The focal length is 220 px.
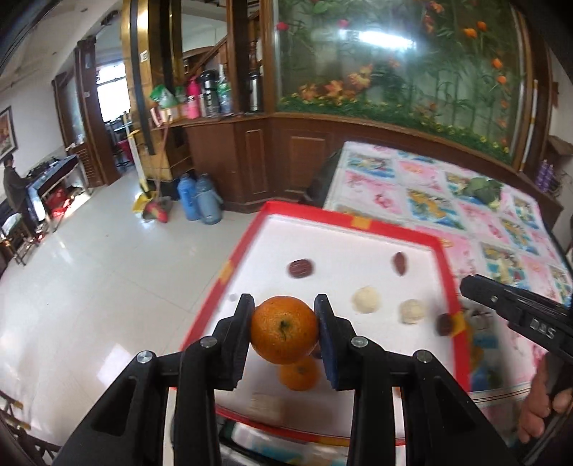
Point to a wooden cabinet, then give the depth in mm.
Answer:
(287, 157), 1445 mm

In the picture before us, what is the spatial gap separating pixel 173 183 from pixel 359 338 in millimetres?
2114

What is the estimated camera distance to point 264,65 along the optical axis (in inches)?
41.98

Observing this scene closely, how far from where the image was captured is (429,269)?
0.840ft

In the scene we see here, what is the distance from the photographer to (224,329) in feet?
0.29

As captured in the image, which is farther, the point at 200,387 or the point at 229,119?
the point at 229,119

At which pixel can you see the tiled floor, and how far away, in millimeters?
(107,269), 1293 millimeters

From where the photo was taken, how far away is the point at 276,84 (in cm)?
118.0

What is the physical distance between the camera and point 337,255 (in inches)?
10.74

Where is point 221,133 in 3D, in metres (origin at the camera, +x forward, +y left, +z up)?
(1.294, 0.415, 0.724)

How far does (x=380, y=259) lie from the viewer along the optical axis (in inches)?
10.60

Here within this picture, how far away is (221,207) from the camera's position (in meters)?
1.71

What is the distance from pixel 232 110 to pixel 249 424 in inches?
64.76

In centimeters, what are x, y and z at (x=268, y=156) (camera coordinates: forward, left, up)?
(146.8, 11.3, 60.1)

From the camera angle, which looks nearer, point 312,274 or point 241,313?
point 241,313

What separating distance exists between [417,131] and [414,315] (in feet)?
4.36

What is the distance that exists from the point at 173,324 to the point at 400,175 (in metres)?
1.19

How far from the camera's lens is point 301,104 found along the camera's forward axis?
4.020 ft
